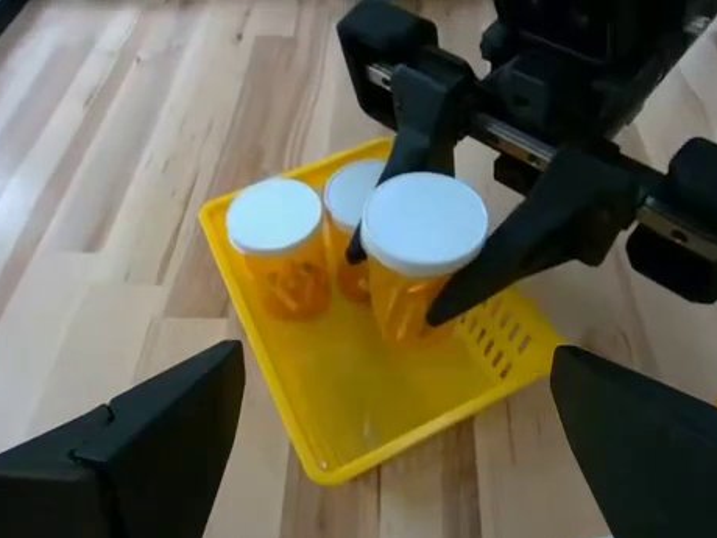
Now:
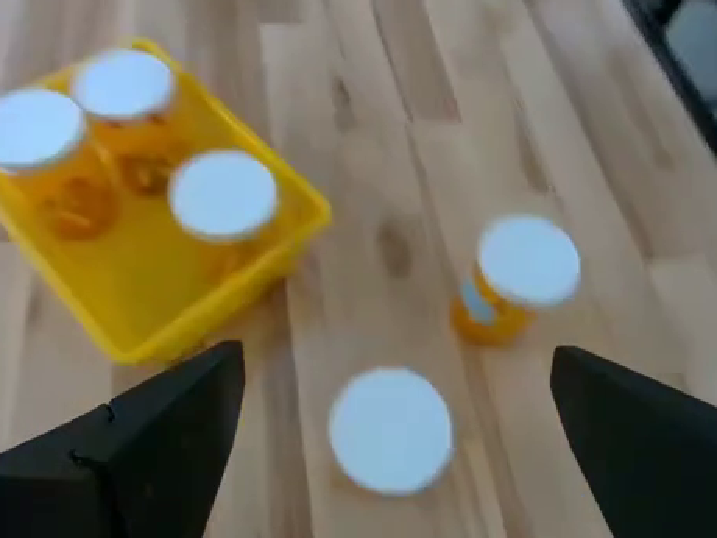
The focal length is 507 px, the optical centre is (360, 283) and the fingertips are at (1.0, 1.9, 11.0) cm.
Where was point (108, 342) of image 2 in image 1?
[305, 449]
